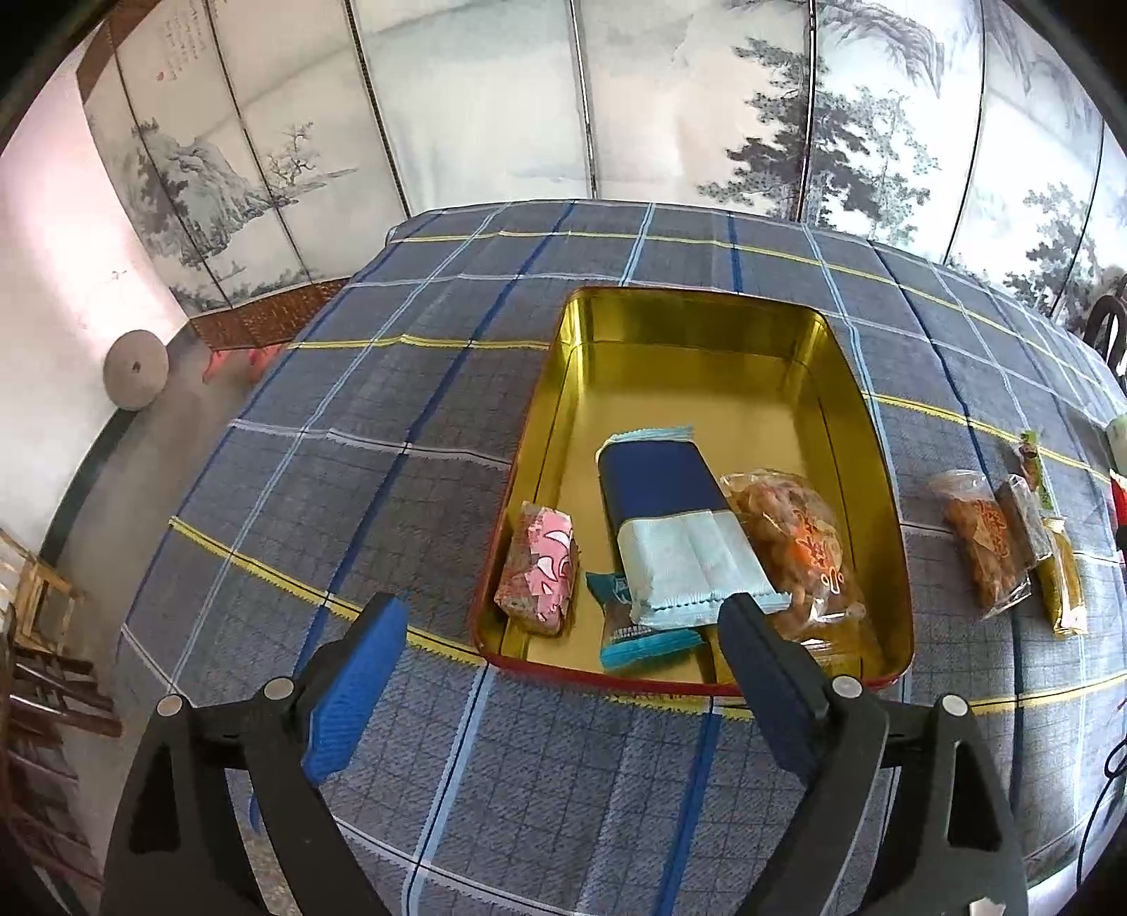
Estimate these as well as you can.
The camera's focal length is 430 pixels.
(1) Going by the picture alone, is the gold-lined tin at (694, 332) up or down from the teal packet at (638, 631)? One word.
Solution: up
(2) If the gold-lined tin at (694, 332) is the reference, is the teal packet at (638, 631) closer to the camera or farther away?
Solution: closer
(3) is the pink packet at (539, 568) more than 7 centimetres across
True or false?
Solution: false
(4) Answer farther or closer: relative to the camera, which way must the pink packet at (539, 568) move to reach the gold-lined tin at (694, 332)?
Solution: farther
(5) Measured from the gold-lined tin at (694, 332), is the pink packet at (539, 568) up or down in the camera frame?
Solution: down
